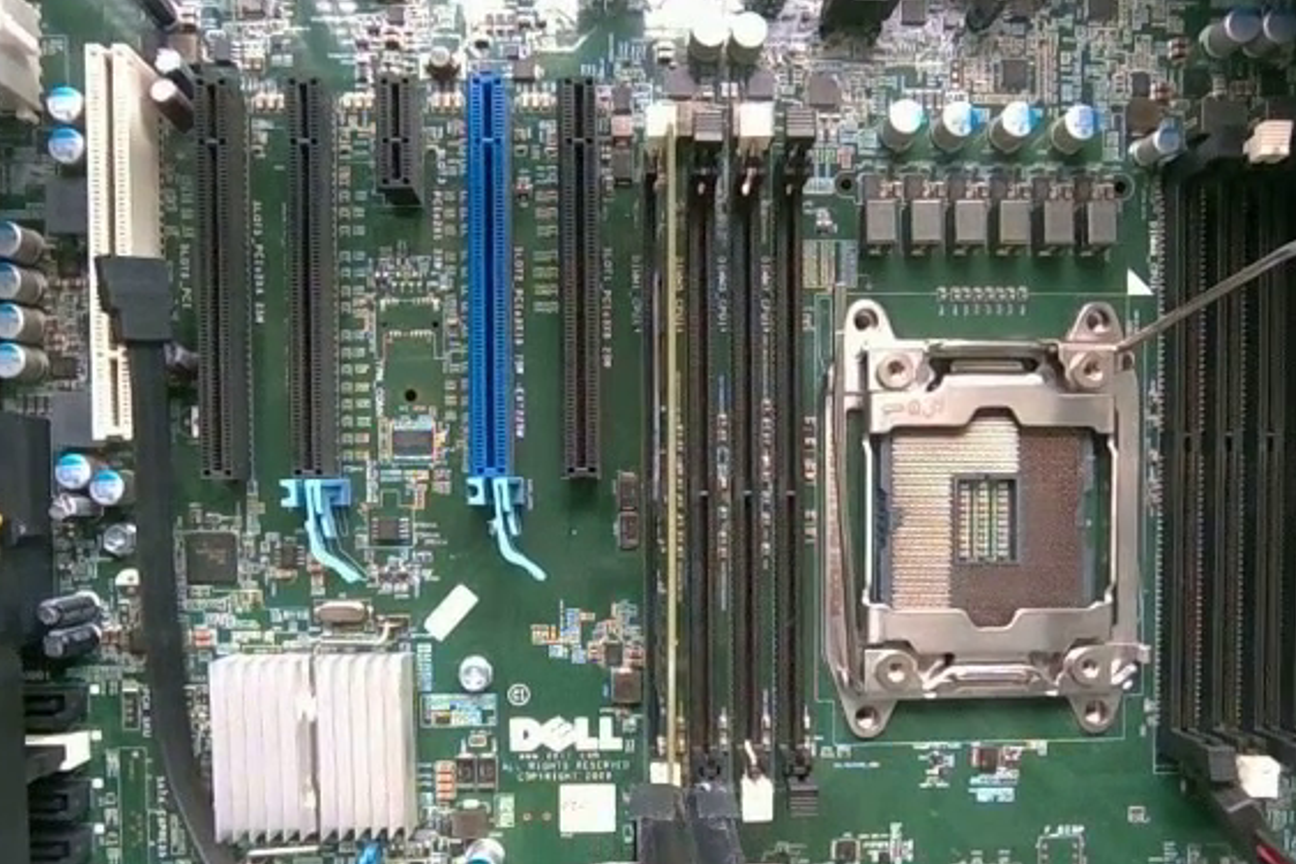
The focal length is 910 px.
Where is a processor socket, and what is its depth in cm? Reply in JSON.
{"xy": [981, 459], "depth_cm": 21.3}
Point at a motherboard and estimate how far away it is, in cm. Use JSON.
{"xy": [667, 402], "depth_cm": 21.3}
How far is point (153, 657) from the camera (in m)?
0.20
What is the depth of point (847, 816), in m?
0.22
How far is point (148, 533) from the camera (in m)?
0.20
